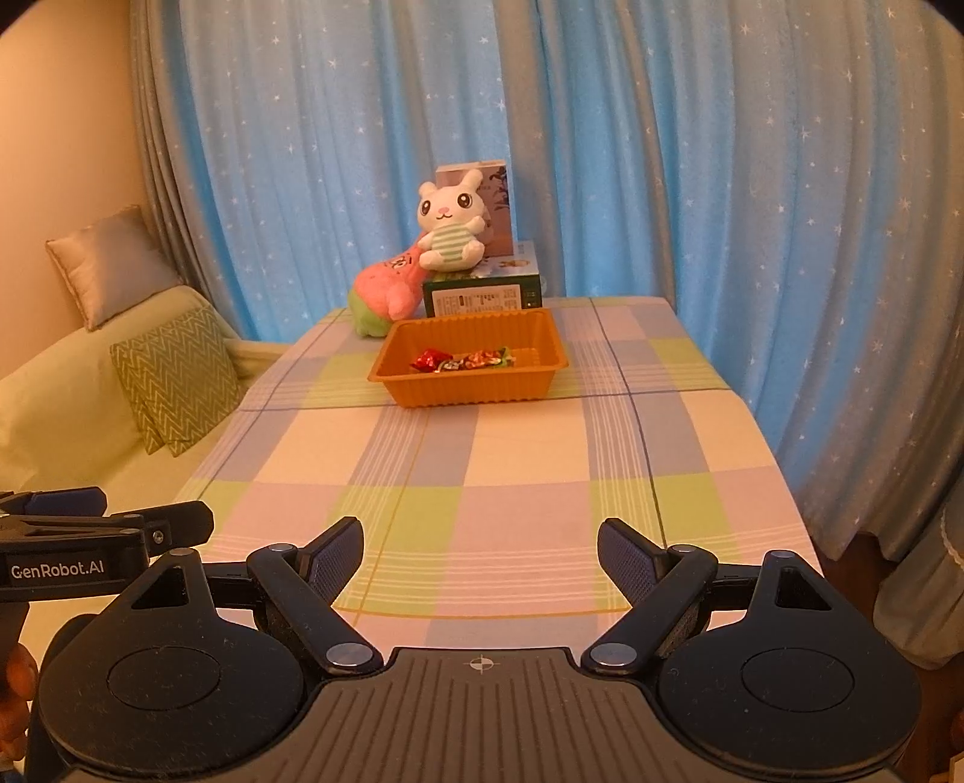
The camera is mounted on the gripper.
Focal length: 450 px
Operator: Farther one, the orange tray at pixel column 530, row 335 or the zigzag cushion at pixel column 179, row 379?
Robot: The zigzag cushion, it's more distant.
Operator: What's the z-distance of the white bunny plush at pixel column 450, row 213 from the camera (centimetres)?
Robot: The camera is 72 centimetres from the white bunny plush at pixel column 450, row 213.
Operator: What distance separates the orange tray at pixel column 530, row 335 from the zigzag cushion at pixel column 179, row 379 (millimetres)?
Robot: Around 1115 millimetres, point to point.
